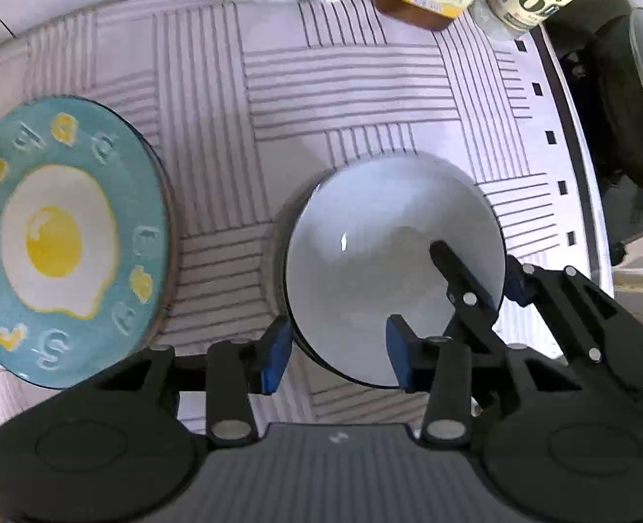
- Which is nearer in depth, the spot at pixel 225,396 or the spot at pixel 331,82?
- The spot at pixel 225,396, I think.
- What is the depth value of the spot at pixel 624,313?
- Roughly 14.8cm.
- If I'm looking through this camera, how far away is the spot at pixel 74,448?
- The spot at pixel 74,448 sits about 4.9cm away.
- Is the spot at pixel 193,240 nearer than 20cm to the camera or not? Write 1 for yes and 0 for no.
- 0
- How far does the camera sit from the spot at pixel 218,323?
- Roughly 25.8cm.
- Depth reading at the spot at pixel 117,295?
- Roughly 21.7cm.
